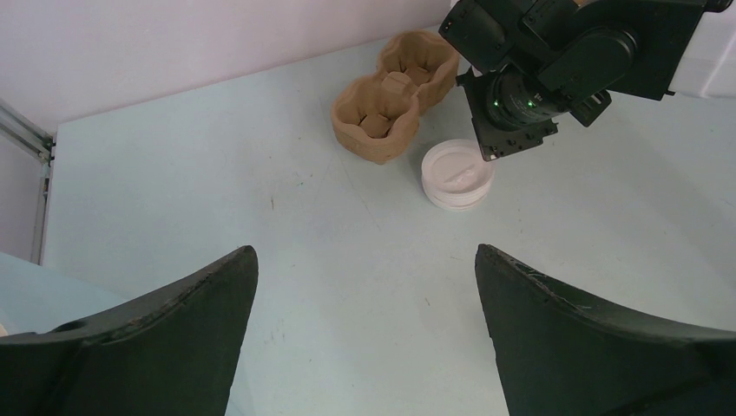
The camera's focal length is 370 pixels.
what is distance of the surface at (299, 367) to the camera Around 42.4 centimeters.
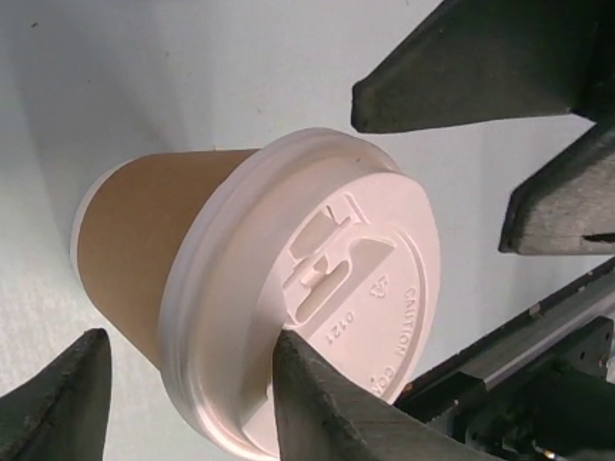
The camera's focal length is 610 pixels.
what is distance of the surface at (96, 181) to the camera Around 21.0 centimeters.
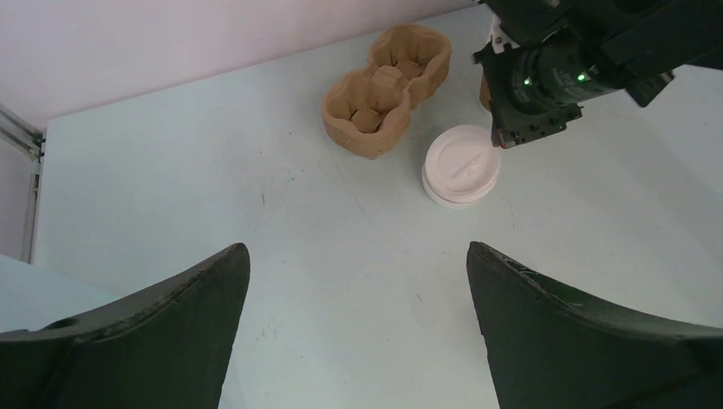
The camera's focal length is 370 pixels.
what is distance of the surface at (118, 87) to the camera Around 60.7 centimeters.
